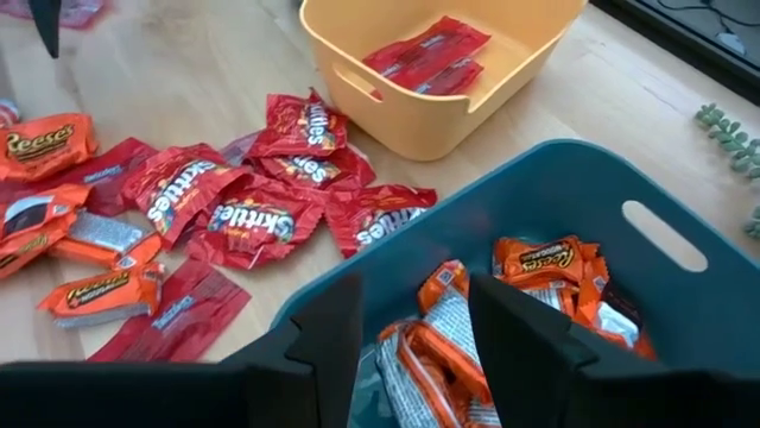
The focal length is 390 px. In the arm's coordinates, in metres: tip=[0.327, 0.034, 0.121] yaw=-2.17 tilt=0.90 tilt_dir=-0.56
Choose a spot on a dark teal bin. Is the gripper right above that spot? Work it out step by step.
Dark teal bin: at (552, 195)
Where the gripper would land: (413, 357)
Gap right in the image: about 0.087 m
Gap up in the image: about 0.090 m
Image right, in the arm's axes = (cos(yaw), sin(yaw)) = (cos(-2.17), sin(-2.17)) = (-0.564, -0.826)
Image up, in the arm's axes = (-sin(yaw), cos(yaw)) = (0.826, -0.564)
Move = gap right * image right + gap up * image up = 0.087 * (-0.564, -0.826) + 0.090 * (0.826, -0.564) = (0.025, -0.123) m
Target = tip + move = (0.327, 0.034) + (0.025, -0.123) = (0.352, -0.089) m
Length of the move = sqrt(0.025^2 + (-0.123)^2) = 0.126 m
Lined up (within 0.02 m)? 0.126 >= 0.02, so no
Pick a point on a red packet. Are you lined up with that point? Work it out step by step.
Red packet: at (168, 337)
Where the gripper would land: (413, 357)
Gap right in the image: about -0.141 m
Gap up in the image: about 0.014 m
Image right, in the arm's axes = (cos(yaw), sin(yaw)) = (cos(-2.17), sin(-2.17)) = (-0.564, -0.826)
Image up, in the arm's axes = (-sin(yaw), cos(yaw)) = (0.826, -0.564)
Move = gap right * image right + gap up * image up = -0.141 * (-0.564, -0.826) + 0.014 * (0.826, -0.564) = (0.091, 0.109) m
Target = tip + move = (0.327, 0.034) + (0.091, 0.109) = (0.418, 0.143) m
Length of the move = sqrt(0.091^2 + 0.109^2) = 0.142 m
Lined up (within 0.02 m)? 0.142 >= 0.02, so no
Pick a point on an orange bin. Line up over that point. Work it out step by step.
Orange bin: at (420, 124)
Where the gripper would land: (413, 357)
Gap right in the image: about 0.010 m
Gap up in the image: about 0.139 m
Image right, in the arm's axes = (cos(yaw), sin(yaw)) = (cos(-2.17), sin(-2.17)) = (-0.564, -0.826)
Image up, in the arm's axes = (-sin(yaw), cos(yaw)) = (0.826, -0.564)
Move = gap right * image right + gap up * image up = 0.010 * (-0.564, -0.826) + 0.139 * (0.826, -0.564) = (0.109, -0.087) m
Target = tip + move = (0.327, 0.034) + (0.109, -0.087) = (0.436, -0.053) m
Length of the move = sqrt(0.109^2 + (-0.087)^2) = 0.139 m
Lined up to begin with (within 0.02 m)? 0.139 >= 0.02, so no
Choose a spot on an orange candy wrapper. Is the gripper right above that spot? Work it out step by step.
Orange candy wrapper: at (51, 143)
Where the gripper would land: (413, 357)
Gap right in the image: about -0.262 m
Gap up in the image: about 0.152 m
Image right, in the arm's axes = (cos(yaw), sin(yaw)) = (cos(-2.17), sin(-2.17)) = (-0.564, -0.826)
Image up, in the arm's axes = (-sin(yaw), cos(yaw)) = (0.826, -0.564)
Move = gap right * image right + gap up * image up = -0.262 * (-0.564, -0.826) + 0.152 * (0.826, -0.564) = (0.273, 0.131) m
Target = tip + move = (0.327, 0.034) + (0.273, 0.131) = (0.600, 0.165) m
Length of the move = sqrt(0.273^2 + 0.131^2) = 0.303 m
Lined up (within 0.02 m)? 0.303 >= 0.02, so no
